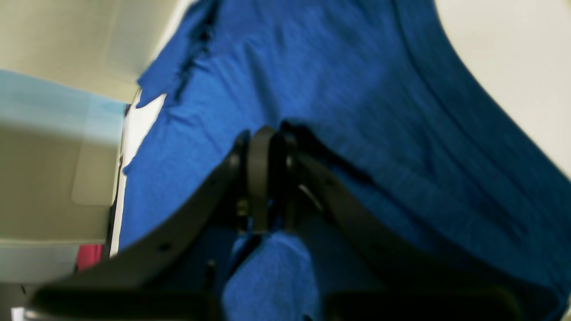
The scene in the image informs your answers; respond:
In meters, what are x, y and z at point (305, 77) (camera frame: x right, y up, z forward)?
(0.015, 0.061, 0.180)

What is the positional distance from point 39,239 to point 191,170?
57.9 cm

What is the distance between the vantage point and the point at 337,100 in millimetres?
152

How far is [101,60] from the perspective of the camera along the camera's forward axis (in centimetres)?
59.7

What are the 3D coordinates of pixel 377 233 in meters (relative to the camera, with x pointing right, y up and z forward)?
(0.024, -0.019, 0.063)

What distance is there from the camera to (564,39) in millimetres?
83

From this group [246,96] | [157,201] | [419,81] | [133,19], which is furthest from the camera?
[133,19]

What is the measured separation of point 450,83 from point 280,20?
165 millimetres

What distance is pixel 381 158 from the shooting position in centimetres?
11.8

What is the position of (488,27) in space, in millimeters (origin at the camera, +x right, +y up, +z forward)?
(85, 56, 101)

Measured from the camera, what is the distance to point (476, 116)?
0.321 ft

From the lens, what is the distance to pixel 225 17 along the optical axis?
0.32 meters

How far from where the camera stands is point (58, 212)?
61.2 centimetres

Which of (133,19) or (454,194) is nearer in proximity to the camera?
(454,194)

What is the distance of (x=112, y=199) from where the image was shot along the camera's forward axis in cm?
69.0

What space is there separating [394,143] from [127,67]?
72.3 centimetres

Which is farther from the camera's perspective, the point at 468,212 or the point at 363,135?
the point at 363,135

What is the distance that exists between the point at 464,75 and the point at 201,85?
0.984ft

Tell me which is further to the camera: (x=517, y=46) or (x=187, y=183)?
(x=187, y=183)

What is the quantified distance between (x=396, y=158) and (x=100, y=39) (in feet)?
2.32

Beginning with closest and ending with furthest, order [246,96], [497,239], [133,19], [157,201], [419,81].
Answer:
[497,239] → [419,81] → [246,96] → [157,201] → [133,19]

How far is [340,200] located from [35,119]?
0.89 m

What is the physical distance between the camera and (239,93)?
24.8cm
